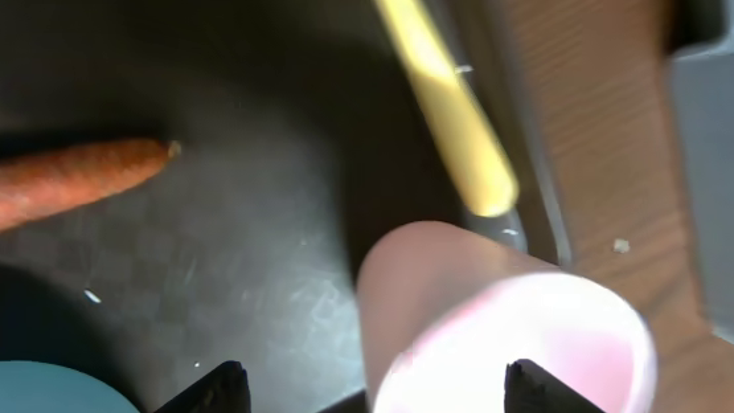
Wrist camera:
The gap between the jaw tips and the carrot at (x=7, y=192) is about 129 mm.
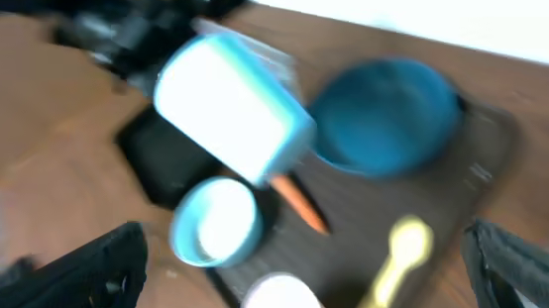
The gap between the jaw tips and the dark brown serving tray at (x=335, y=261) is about 316 mm.
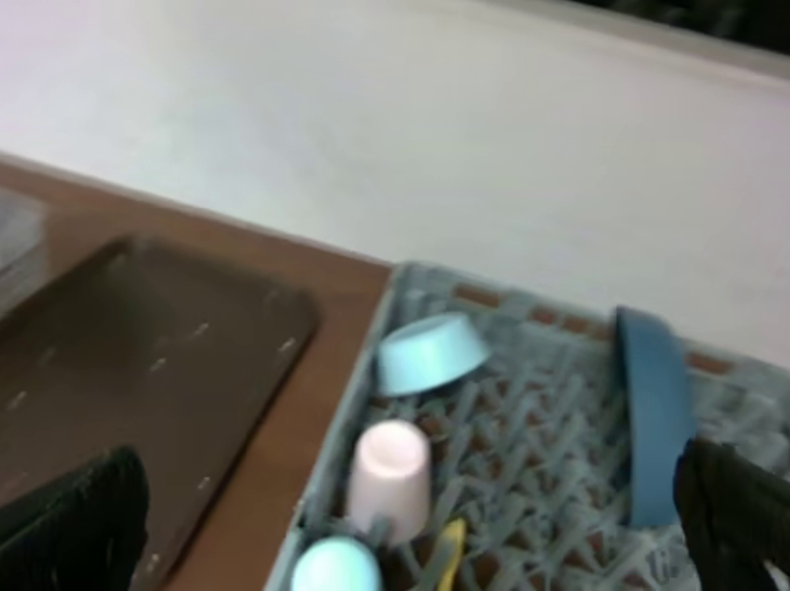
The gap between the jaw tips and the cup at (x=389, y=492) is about 349 mm.
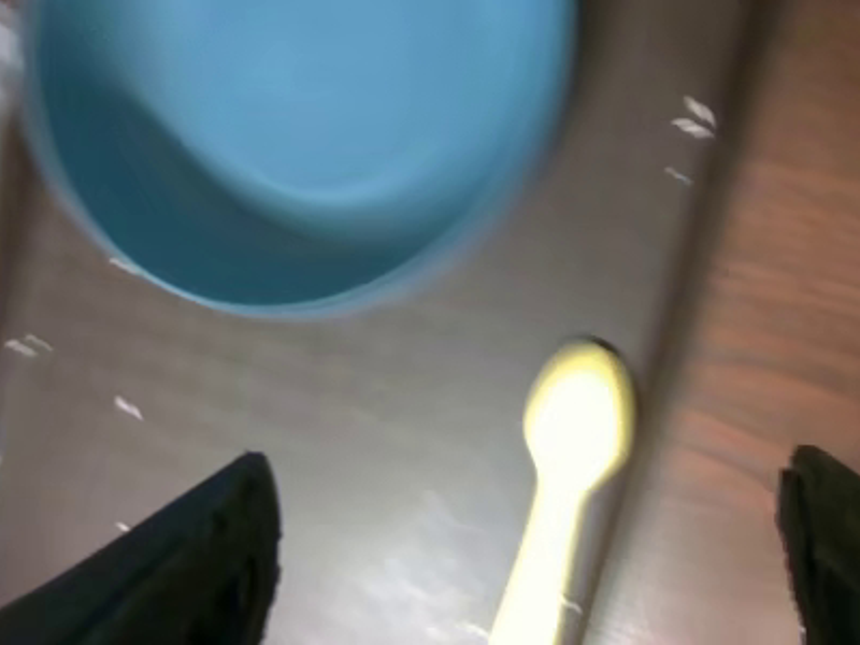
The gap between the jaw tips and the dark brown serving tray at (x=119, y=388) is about 273 mm.
